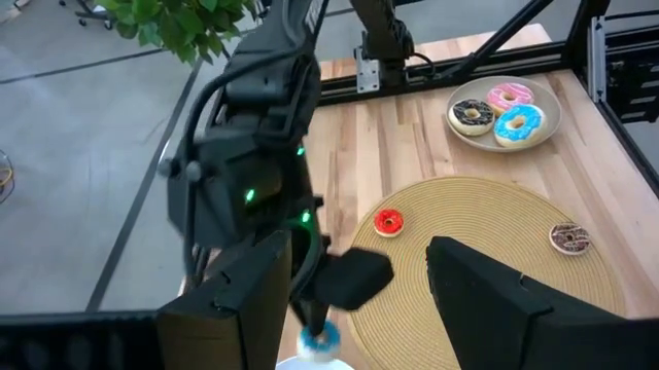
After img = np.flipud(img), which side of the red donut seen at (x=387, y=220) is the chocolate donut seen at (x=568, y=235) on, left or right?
Right.
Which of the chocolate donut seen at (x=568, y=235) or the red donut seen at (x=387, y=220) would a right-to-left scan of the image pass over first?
The chocolate donut.
